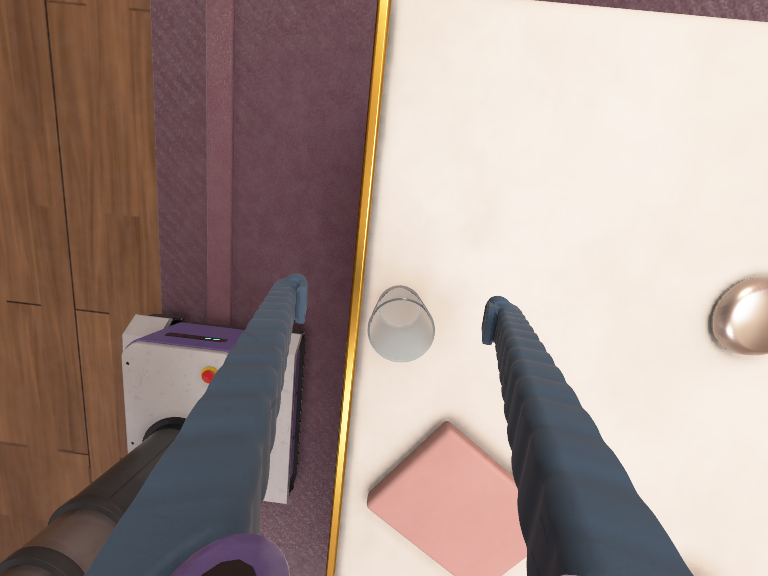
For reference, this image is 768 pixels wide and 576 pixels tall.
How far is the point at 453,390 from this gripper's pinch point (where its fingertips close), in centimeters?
22.0

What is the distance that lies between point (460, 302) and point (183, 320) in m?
0.905

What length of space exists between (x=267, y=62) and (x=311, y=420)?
110.9 cm

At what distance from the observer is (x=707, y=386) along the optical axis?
0.417 metres

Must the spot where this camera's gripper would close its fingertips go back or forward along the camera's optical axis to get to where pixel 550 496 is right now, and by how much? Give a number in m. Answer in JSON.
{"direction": "back", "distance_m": 0.236}

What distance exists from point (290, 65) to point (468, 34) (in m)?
0.623

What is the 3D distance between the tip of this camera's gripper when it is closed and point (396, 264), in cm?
11.5

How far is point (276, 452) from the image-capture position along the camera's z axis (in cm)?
82.5

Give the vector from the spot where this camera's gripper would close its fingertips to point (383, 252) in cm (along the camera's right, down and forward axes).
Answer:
(-1.3, -7.2, 9.9)

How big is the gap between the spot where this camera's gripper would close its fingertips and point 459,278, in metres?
0.146

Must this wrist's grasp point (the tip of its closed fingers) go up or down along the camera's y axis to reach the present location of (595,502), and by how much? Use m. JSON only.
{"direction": "down", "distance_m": 0.029}

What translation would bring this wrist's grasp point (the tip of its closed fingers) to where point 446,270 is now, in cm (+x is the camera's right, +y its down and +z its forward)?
(8.0, -4.5, 10.0)

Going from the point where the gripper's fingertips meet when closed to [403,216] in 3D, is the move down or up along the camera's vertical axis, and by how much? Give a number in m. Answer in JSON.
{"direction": "up", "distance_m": 0.122}

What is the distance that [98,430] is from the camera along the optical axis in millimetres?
1004

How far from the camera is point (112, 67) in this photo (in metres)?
0.787

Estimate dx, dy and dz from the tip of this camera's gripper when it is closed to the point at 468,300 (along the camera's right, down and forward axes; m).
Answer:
(0.115, -0.001, 0.107)

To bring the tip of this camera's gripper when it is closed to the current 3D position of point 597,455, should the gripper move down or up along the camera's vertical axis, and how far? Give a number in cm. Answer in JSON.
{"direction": "down", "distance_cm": 2.8}

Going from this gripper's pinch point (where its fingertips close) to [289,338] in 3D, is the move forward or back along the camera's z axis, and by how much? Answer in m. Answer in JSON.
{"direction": "back", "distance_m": 0.121}

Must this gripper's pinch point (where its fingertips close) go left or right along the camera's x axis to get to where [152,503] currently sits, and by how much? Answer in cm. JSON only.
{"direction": "left", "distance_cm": 5.6}

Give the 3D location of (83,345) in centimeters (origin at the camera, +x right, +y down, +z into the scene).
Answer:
(-104.5, 20.0, 94.6)
